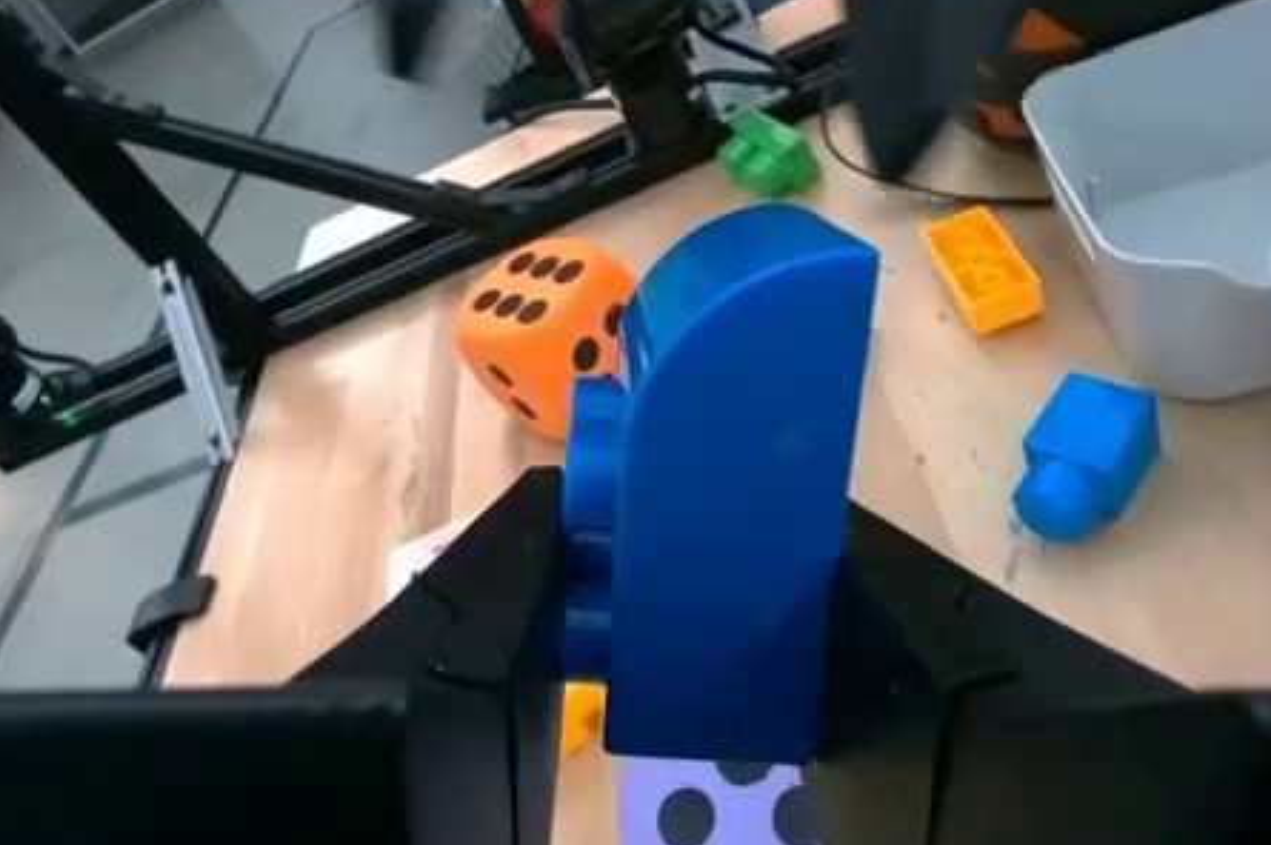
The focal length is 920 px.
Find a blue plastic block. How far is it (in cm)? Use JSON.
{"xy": [1095, 438], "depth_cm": 32.5}
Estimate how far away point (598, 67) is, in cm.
59.8
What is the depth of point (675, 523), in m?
0.081
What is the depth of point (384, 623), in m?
0.066
